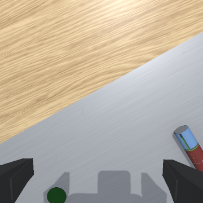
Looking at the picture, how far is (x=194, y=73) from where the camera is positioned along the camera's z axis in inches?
7.60

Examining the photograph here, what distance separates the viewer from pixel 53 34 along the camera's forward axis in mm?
204

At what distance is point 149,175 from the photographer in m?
0.215

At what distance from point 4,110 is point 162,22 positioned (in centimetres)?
22.1

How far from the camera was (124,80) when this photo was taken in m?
0.202

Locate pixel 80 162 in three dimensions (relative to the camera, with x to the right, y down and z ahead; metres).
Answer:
(-0.026, 0.079, 0.222)

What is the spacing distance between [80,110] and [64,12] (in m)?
0.116

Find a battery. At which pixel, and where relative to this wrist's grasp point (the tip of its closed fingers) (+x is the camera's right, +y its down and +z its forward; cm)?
(193,150), offset (10.9, 1.4, 7.7)

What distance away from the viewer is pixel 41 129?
22.1 cm

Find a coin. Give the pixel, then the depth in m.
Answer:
(56, 196), 0.229 m

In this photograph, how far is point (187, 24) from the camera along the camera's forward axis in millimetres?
188

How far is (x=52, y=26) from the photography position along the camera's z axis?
20.3 cm

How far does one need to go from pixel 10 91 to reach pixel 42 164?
0.101 meters

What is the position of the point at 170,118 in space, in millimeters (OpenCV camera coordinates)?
(85, 21, 203)

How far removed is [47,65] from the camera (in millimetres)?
210
